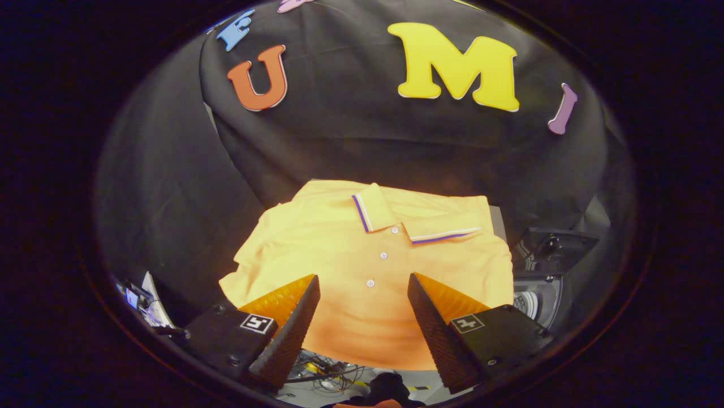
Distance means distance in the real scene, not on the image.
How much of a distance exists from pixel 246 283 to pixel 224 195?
31.24 inches

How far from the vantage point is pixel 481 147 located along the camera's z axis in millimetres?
458

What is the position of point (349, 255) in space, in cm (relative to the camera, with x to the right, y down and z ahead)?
(-2.0, 6.2, 19.9)

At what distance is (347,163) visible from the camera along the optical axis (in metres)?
0.66

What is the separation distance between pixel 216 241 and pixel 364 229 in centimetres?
85.0

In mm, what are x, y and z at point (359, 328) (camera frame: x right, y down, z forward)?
(-8, 136, 139)

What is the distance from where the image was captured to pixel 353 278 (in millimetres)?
178

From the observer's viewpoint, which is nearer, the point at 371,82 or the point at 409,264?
the point at 409,264

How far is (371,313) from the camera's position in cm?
15.0

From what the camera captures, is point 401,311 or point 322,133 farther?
point 322,133

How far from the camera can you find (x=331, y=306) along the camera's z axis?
156 millimetres

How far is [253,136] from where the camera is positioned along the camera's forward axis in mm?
617

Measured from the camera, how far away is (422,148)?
1.744 feet

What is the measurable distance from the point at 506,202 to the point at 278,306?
78.8cm

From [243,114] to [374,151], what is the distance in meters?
0.59

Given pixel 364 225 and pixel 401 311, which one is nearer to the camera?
pixel 401 311

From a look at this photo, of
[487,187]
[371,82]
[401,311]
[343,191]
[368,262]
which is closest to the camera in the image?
[401,311]

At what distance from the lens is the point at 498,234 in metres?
0.23

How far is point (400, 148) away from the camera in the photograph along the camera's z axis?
0.55 meters

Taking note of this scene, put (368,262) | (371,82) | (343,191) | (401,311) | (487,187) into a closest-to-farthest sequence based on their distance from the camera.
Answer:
1. (401,311)
2. (368,262)
3. (343,191)
4. (371,82)
5. (487,187)

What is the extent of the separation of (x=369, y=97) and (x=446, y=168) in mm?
359

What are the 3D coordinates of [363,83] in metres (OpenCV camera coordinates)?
(-0.011, -0.399, 0.398)

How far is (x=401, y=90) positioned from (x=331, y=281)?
0.52 m
